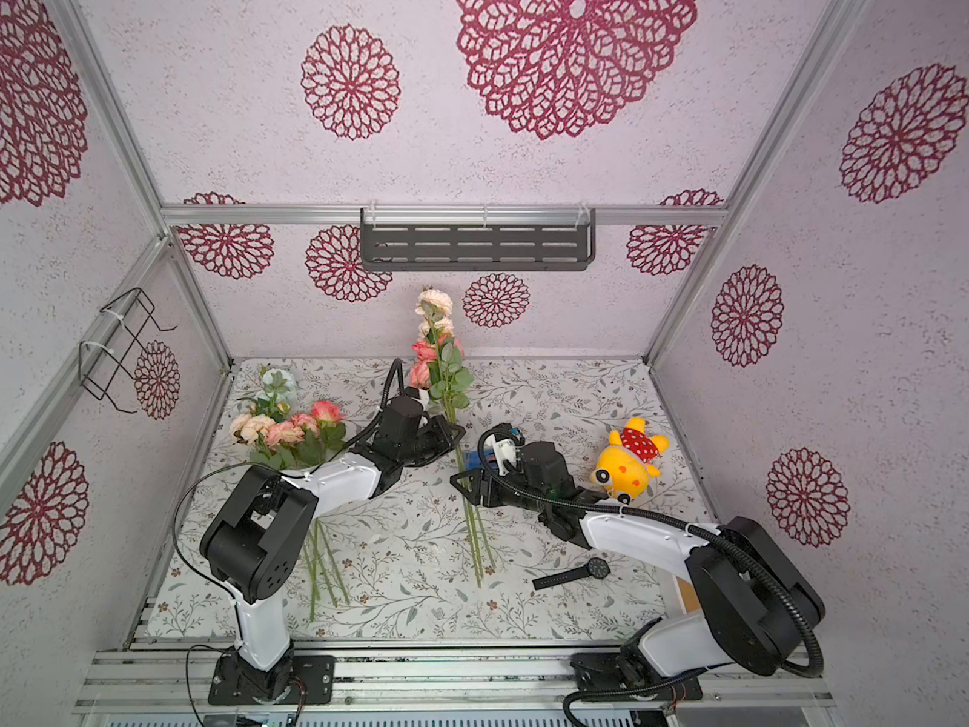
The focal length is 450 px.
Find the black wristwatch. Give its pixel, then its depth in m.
(598, 567), 0.873 m
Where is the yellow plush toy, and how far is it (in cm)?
(624, 468), 93.3 cm
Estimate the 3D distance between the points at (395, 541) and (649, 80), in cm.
96.3
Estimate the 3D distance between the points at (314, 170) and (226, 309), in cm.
44.6
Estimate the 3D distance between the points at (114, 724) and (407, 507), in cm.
59.9
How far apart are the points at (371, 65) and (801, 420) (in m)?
0.972
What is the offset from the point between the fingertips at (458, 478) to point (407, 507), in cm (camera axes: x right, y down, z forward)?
-9.9, 7.7, 9.5
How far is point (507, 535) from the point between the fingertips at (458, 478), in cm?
17.0
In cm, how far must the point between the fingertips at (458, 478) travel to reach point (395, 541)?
18.9
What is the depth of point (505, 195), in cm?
93.7
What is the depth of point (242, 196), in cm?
93.1
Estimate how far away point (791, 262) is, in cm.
82.1
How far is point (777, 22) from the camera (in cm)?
72.2
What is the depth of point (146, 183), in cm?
87.7
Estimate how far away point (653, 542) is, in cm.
53.5
